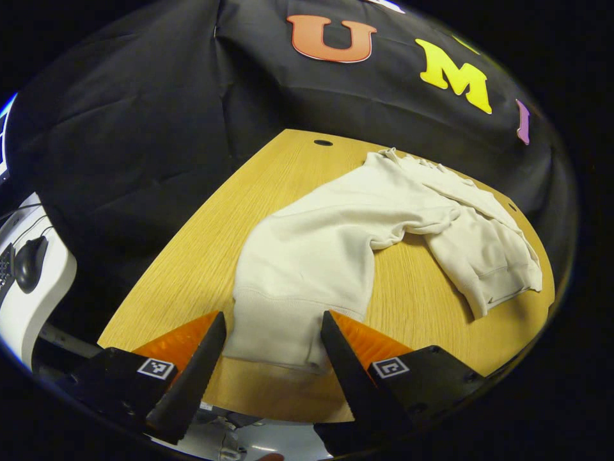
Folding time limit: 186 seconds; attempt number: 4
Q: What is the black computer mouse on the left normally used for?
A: Moving a computer's pointer and clicking
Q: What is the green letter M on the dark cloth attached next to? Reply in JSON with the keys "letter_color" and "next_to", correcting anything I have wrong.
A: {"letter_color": "yellow, not green", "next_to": "a letter U and a letter I"}
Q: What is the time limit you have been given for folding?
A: The time limit for folding is 186 seconds.
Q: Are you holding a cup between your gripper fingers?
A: No, there is no cup between my gripper fingers.
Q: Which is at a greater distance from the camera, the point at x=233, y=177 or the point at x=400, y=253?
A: the point at x=233, y=177
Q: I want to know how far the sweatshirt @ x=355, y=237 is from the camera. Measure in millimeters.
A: 197mm
